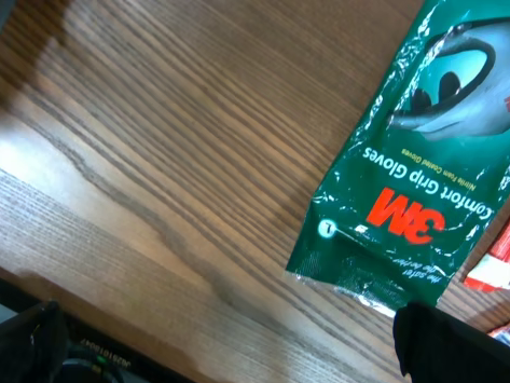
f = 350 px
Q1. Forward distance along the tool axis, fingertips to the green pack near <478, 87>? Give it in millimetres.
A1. Approx. 174 millimetres.

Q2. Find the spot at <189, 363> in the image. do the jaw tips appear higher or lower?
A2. Higher.

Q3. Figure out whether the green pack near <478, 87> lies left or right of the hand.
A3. Right.

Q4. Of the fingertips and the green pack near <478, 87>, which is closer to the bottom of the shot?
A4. The fingertips.

